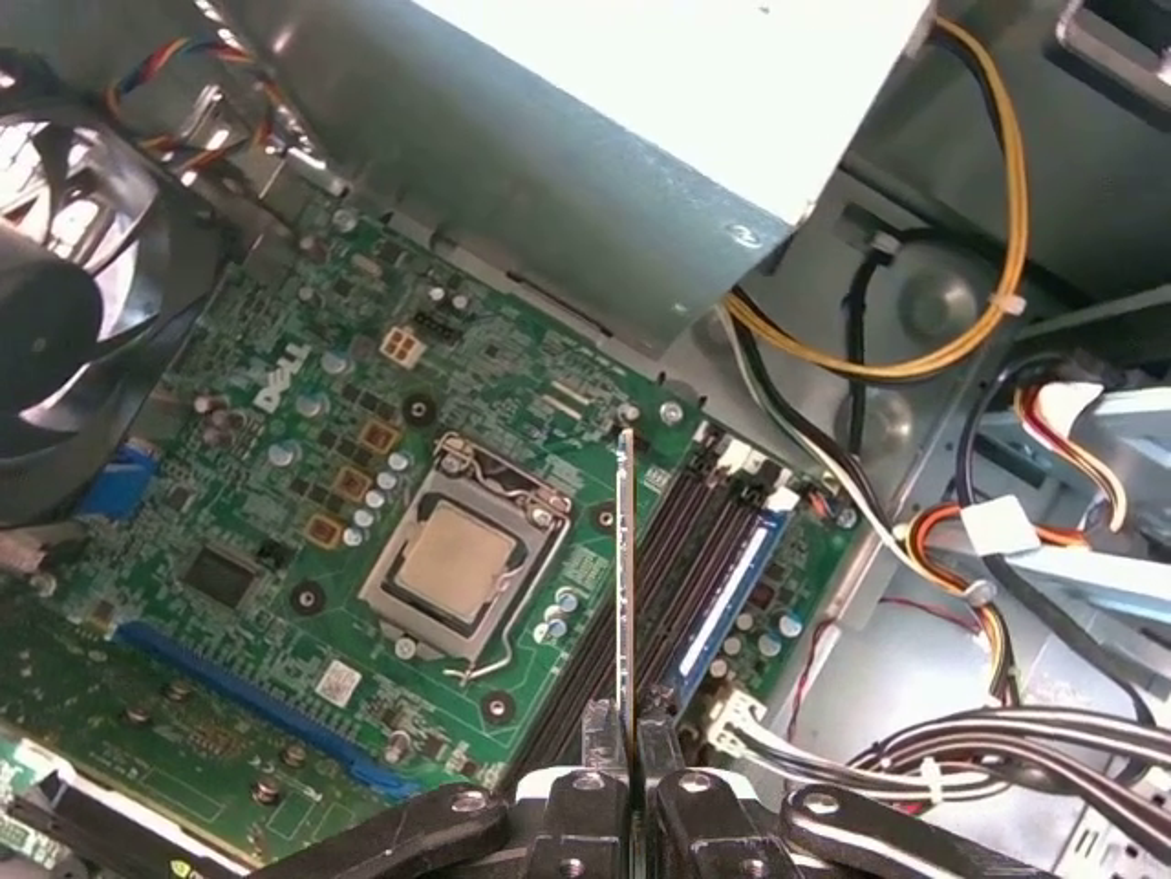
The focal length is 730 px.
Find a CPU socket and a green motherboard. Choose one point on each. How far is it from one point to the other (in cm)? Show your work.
CPU socket: at (472, 544), depth ≈ 24.6 cm
Green motherboard: at (363, 550), depth ≈ 24.9 cm
Difference across the image ≈ 3.8 cm
Depth difference = 24.9 − 24.6 = 0.3 cm
Straight-line distance = √(difference across the image² + depth difference²) = √(3.8² + 0.3²) = 3.8 cm
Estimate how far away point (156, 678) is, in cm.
22.3
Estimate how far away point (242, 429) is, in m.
0.248
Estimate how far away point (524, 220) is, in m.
0.194
